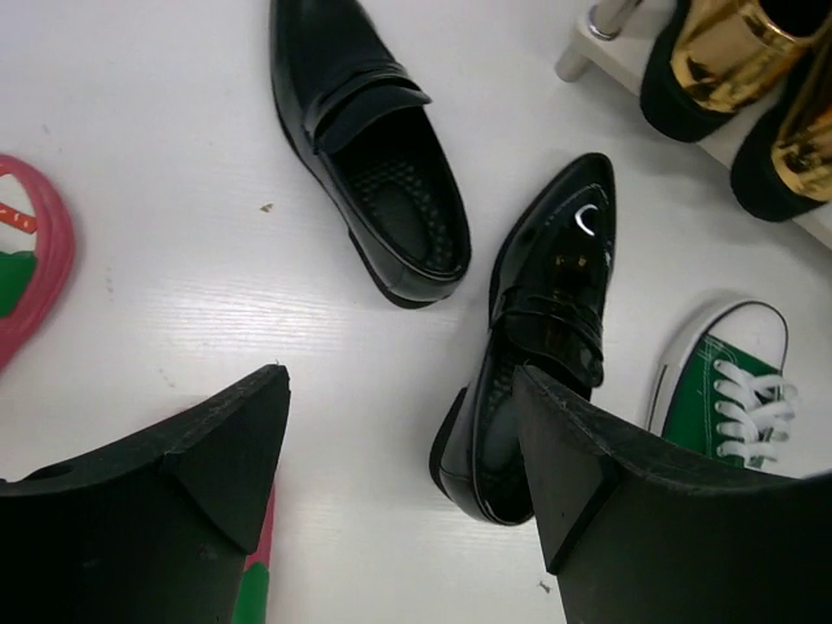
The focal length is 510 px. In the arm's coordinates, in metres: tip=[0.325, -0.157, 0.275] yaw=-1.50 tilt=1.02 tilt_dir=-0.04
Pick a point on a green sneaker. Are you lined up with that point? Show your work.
Green sneaker: at (723, 402)
Going straight down, the gripper lands at: (357, 379)
Error right in the picture: about 0.284 m
Error up in the picture: about -0.022 m
Picture right, in the arm's axes = (cos(yaw), sin(yaw)) = (cos(-1.50), sin(-1.50)) = (0.071, -0.997)
Picture up, in the arm's axes = (-sin(yaw), cos(yaw)) = (0.997, 0.071)
Move = error right * picture right + error up * picture up = 0.284 * (0.071, -0.997) + (-0.022) * (0.997, 0.071) = (-0.002, -0.285) m
Target = tip + move = (0.325, -0.157) + (-0.002, -0.285) = (0.323, -0.442) m
Length of the move = sqrt((-0.002)^2 + (-0.285)^2) = 0.285 m
Lined up (within 0.02 m)? 0.285 >= 0.02, so no
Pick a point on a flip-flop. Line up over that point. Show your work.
Flip-flop: at (33, 278)
Going straight down, the gripper lands at: (357, 379)
Error right in the picture: about -0.228 m
Error up in the picture: about 0.071 m
Picture right, in the arm's axes = (cos(yaw), sin(yaw)) = (cos(-1.50), sin(-1.50)) = (0.071, -0.997)
Picture up, in the arm's axes = (-sin(yaw), cos(yaw)) = (0.997, 0.071)
Move = error right * picture right + error up * picture up = -0.228 * (0.071, -0.997) + 0.071 * (0.997, 0.071) = (0.055, 0.232) m
Target = tip + move = (0.325, -0.157) + (0.055, 0.232) = (0.380, 0.075) m
Length of the move = sqrt(0.055^2 + 0.232^2) = 0.238 m
Lined up before moving (within 0.02 m)? 0.238 >= 0.02, so no
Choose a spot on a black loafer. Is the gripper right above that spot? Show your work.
Black loafer: at (354, 120)
Going straight down, the gripper lands at: (357, 379)
Error right in the picture: about -0.008 m
Error up in the picture: about 0.170 m
Picture right, in the arm's axes = (cos(yaw), sin(yaw)) = (cos(-1.50), sin(-1.50)) = (0.071, -0.997)
Picture up, in the arm's axes = (-sin(yaw), cos(yaw)) = (0.997, 0.071)
Move = error right * picture right + error up * picture up = -0.008 * (0.071, -0.997) + 0.170 * (0.997, 0.071) = (0.169, 0.020) m
Target = tip + move = (0.325, -0.157) + (0.169, 0.020) = (0.494, -0.137) m
Length of the move = sqrt(0.169^2 + 0.020^2) = 0.170 m
Lined up (within 0.02 m)? 0.170 >= 0.02, so no
